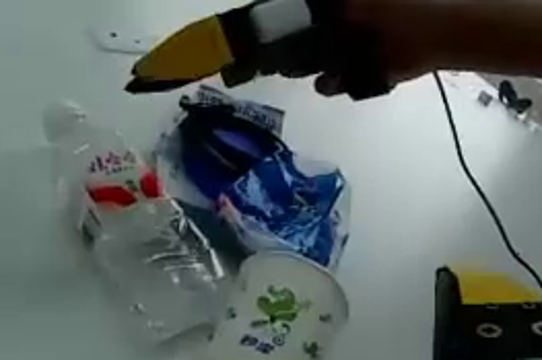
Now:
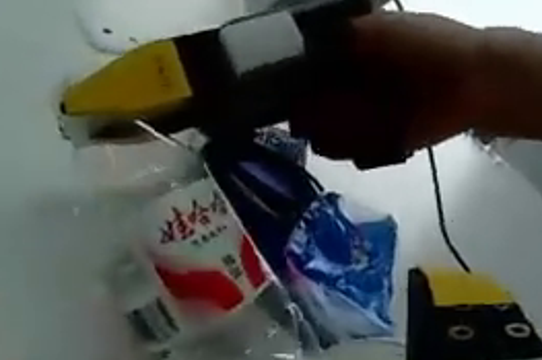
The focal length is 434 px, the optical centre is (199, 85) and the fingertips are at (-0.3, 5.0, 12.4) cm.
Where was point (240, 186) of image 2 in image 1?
[208, 147]
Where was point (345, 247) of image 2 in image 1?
[287, 192]
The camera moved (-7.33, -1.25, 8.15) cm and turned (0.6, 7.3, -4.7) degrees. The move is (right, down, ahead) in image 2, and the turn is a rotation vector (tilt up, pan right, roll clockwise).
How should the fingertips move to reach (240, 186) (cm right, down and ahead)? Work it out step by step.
Match in image 1: (208, 147)
Lens distortion: small
Corrected for the turn = (208, 147) rotated by (-0.6, -7.3, 4.7) degrees = (147, 150)
Shift in x = 147 - 240 = -93 px
Pixels from centre = 147 - 199 = -52 px
Depth = (focal length × move right - pixels from centre × move ahead) / shift = (434 × (-7.33) - (-52) × 8.15) / (-93) = (-3181.22 - (-423.8)) / (-93) = -2757.42 / (-93) = 29.6 cm
Right of the camera = (x - centre x) × depth / focal length = (240 - 199) × 29.6 / 434 = 2.8 cm
Down from the camera = (y - centre y) × depth / focal length = (186 - 85) × 29.6 / 434 = 6.9 cm
Offset = (right, down, depth) - fingertips = (2.8, 6.9, 29.6) - (-0.3, 5.0, 12.4) = (3.1, 1.9, 17.2) cm
Between the fingers? no
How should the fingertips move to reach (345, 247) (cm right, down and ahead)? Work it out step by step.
Match in image 1: (287, 192)
Lens distortion: too large to triangulate
Depth ≈ 25.4 cm
Right of the camera ≈ 9.4 cm
Down from the camera ≈ 10.4 cm
Offset = (right, down, depth) - fingertips = (9.4, 10.4, 25.4) - (-0.3, 5.0, 12.4) = (9.7, 5.4, 13.0) cm
Between the fingers? no
